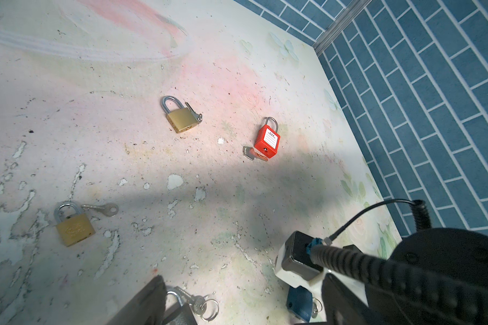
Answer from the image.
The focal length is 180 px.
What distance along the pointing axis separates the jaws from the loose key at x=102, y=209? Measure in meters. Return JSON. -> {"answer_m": 0.089}
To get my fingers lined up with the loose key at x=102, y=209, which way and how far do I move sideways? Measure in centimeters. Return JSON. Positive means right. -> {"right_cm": -13.6}
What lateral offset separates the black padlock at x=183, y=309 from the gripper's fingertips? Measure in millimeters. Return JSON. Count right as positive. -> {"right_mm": -56}
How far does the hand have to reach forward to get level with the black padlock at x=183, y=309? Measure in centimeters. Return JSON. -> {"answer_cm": 4.6}
